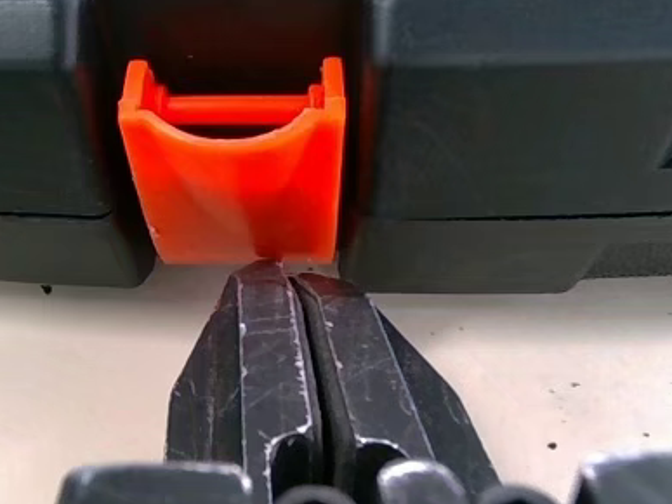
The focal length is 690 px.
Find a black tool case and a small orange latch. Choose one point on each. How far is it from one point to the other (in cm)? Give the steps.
Black tool case: at (566, 32), depth ≈ 6.9 cm
Small orange latch: at (223, 197), depth ≈ 8.5 cm
Offset across the image ≈ 3.8 cm
Depth offset = 8.5 - 6.9 = 1.6 cm
Distance = √(offset across the image² + depth offset²) = √(3.8² + 1.6²) = 4.1 cm
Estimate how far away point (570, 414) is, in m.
0.115
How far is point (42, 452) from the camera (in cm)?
11.7
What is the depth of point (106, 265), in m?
0.111
